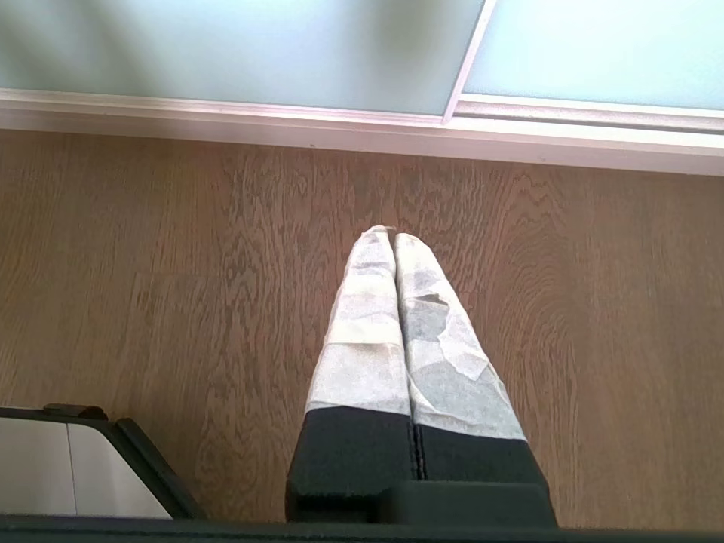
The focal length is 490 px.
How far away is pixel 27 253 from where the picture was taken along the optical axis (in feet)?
2.317

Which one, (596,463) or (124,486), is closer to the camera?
(124,486)

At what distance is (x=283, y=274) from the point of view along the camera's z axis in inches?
28.39

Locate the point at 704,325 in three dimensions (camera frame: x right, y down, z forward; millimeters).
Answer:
(521, 82, 751)

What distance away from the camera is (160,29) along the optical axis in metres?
0.563

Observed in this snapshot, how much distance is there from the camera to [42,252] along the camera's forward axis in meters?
0.708

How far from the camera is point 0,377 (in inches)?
25.84

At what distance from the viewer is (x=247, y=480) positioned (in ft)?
2.109

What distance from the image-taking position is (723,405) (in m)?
0.728

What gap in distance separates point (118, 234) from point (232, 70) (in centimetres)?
30.2

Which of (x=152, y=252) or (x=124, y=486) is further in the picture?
(x=152, y=252)

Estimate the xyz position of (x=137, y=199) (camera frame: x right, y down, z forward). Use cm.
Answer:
(-34.7, -11.1, 73.9)

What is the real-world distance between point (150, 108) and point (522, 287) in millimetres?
615

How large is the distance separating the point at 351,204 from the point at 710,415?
61.6 centimetres

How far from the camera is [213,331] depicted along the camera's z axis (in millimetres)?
692

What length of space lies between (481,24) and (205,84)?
14.49 inches

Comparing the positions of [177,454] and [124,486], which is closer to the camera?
[124,486]

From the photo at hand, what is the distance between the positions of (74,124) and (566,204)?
0.784 metres

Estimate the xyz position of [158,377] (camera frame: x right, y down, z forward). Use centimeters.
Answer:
(-28.5, 14.9, 67.0)

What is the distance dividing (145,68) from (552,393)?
28.33 inches

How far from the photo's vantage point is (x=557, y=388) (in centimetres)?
71.0
